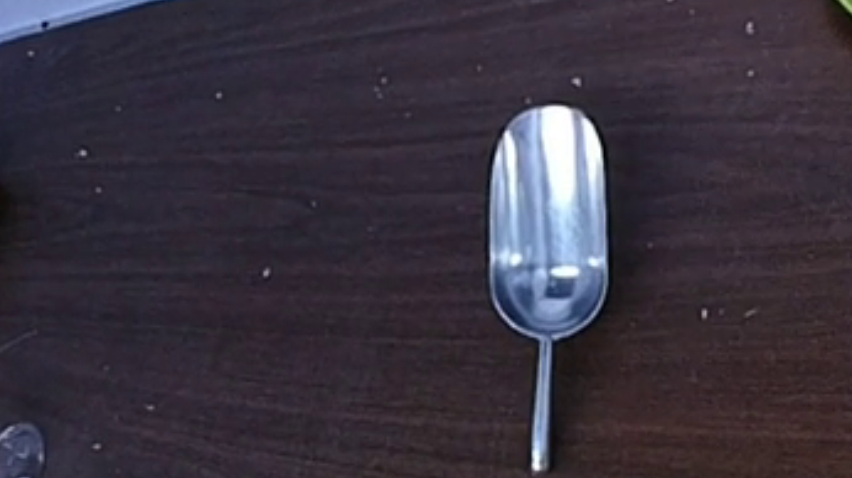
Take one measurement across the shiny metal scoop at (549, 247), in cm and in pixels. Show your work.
Physical size ≈ 17.6 cm
Endpoints: (549, 107), (549, 466)
Apparent size = 466 − 107 = 359 px
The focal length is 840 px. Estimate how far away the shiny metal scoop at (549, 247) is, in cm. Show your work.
Depth = focal length × physical size / apparent size = 840 × 17.6 / 359 = 41.2 cm
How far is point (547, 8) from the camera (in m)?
0.54
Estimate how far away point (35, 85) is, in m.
0.78
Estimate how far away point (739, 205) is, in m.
0.41
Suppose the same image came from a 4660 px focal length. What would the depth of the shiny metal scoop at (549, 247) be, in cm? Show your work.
Depth = focal length × physical size / apparent size = 4660 × 17.6 / 359 = 228.5 cm
